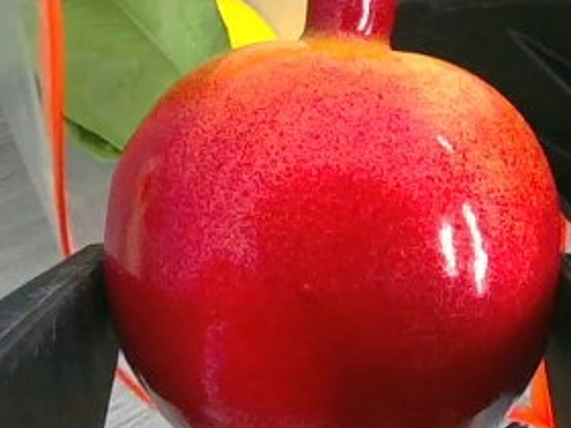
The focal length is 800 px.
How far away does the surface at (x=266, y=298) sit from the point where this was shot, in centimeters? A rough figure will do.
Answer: 11
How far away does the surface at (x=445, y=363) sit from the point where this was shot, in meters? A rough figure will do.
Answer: 0.11
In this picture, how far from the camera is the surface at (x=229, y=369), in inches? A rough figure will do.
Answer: 5
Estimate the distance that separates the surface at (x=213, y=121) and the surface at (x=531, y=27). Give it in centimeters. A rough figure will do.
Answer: 8
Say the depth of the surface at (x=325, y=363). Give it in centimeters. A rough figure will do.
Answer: 11
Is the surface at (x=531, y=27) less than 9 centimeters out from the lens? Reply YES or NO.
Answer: NO
